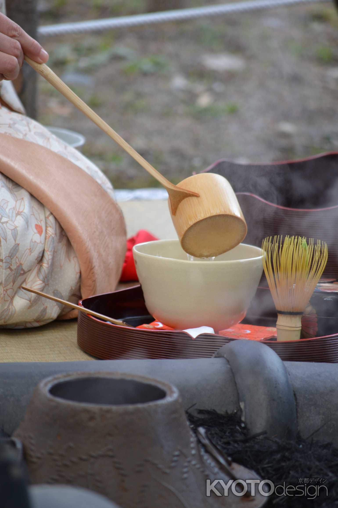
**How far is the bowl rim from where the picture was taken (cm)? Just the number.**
78.8

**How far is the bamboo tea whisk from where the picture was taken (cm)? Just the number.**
74.5

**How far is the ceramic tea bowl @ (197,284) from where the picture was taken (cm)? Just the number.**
76.6

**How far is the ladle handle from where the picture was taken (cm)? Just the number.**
79.2

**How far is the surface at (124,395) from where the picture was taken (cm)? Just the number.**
57.7

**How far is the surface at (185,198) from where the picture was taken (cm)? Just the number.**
79.9

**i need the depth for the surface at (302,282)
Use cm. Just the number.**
74.6

